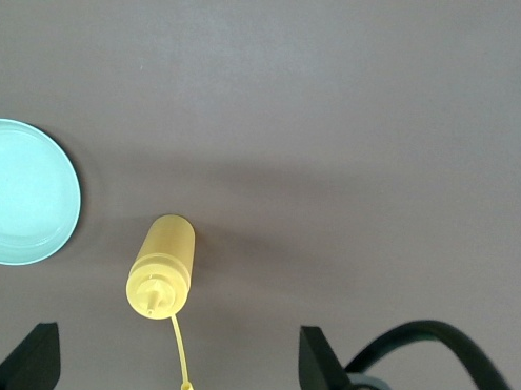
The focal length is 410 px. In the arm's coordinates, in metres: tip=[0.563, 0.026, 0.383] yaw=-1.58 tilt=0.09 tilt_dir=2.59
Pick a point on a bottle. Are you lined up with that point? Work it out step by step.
Bottle: pixel (162, 267)
Where the gripper would land: (211, 177)
Error right in the picture: about -0.046 m
Error up in the picture: about -0.068 m
Picture right, in the arm's axes = (cos(yaw), sin(yaw)) = (cos(-1.58), sin(-1.58)) = (-0.009, -1.000)
Picture up, in the arm's axes = (-sin(yaw), cos(yaw)) = (1.000, -0.009)
Move = error right * picture right + error up * picture up = -0.046 * (-0.009, -1.000) + (-0.068) * (1.000, -0.009) = (-0.068, 0.047) m
New position = tip + move = (0.563, 0.026) + (-0.068, 0.047) = (0.495, 0.073) m
Distance to move = sqrt((-0.068)^2 + 0.047^2) = 0.083 m
Lined up (within 0.02 m)? 0.083 >= 0.02, so no
